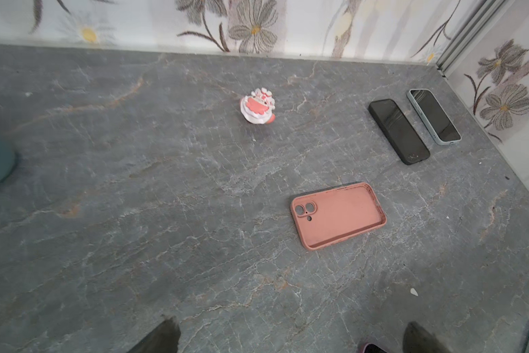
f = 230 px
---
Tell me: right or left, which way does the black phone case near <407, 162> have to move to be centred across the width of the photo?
Left.
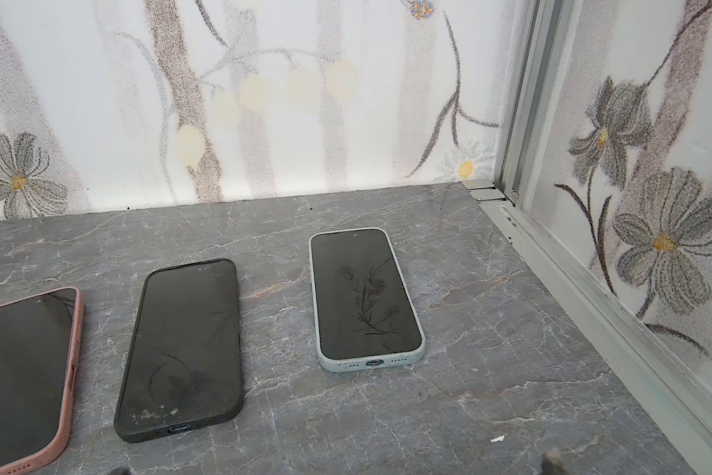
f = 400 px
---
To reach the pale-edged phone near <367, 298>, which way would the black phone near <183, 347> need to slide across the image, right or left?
Right.
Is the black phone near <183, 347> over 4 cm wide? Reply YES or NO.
YES.
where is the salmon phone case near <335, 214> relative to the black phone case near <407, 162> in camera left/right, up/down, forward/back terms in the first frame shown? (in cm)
15.6 cm to the left; 8.9 cm down; 8.7 cm back.
